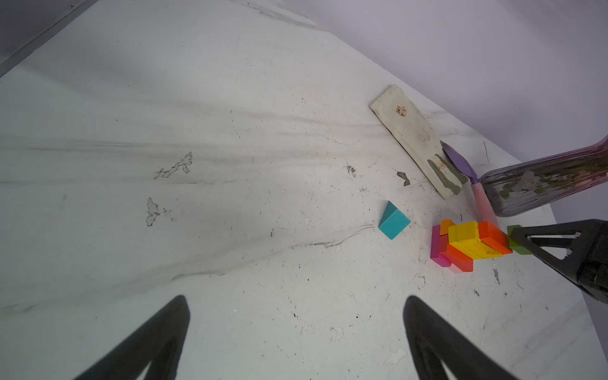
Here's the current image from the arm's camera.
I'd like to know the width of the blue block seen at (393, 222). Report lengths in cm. 4.0 cm
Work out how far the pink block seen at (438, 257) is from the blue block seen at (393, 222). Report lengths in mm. 99 mm
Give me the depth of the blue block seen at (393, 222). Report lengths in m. 0.332 m
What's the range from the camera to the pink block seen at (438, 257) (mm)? 348 mm
